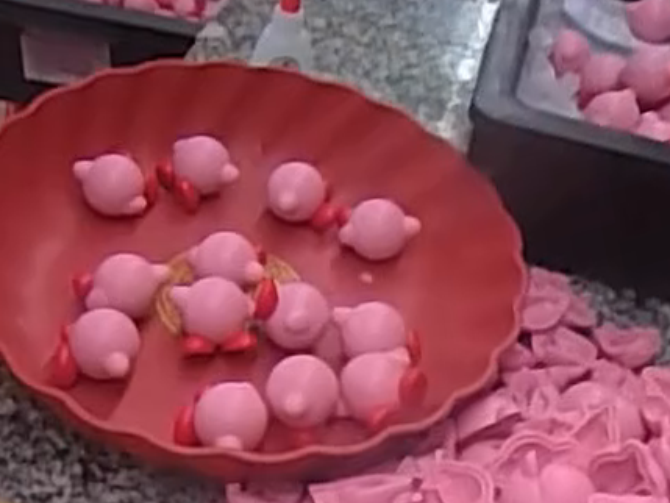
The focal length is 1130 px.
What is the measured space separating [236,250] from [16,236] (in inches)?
3.90

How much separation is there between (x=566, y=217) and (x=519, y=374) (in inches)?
3.57

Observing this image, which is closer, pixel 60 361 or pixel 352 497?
pixel 352 497

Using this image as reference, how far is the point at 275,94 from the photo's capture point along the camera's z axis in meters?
0.57

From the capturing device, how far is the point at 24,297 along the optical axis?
0.49 m

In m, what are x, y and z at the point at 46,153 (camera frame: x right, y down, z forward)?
(-0.134, -0.045, 0.516)

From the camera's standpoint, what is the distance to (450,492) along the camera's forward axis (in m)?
0.41

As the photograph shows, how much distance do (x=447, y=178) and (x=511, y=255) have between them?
0.06 metres

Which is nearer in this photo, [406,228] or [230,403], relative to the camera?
[230,403]

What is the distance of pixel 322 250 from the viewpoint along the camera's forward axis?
1.803 feet

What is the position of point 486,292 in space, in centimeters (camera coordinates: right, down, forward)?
(6.5, 1.8, 49.8)

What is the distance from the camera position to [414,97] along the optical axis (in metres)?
0.66

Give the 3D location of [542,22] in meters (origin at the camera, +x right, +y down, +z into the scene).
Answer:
(0.112, -0.124, 0.629)

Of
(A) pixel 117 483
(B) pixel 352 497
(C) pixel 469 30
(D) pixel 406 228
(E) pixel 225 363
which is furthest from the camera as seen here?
(C) pixel 469 30

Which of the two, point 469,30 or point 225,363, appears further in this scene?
point 469,30

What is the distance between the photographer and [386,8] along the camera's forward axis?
2.384 ft

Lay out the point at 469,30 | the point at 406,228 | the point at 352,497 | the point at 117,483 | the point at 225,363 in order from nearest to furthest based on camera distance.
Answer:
the point at 352,497 < the point at 117,483 < the point at 225,363 < the point at 406,228 < the point at 469,30

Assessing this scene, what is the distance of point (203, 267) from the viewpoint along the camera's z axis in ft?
1.63

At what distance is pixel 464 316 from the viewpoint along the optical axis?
19.89 inches

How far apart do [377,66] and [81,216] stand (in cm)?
21.9

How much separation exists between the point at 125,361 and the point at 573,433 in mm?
176

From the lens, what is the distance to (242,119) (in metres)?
0.56

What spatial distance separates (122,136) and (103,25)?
1.254ft
